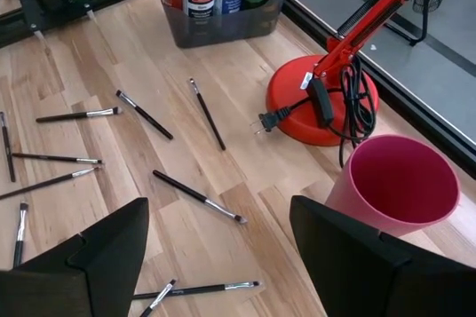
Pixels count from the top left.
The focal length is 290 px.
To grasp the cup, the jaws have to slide right.
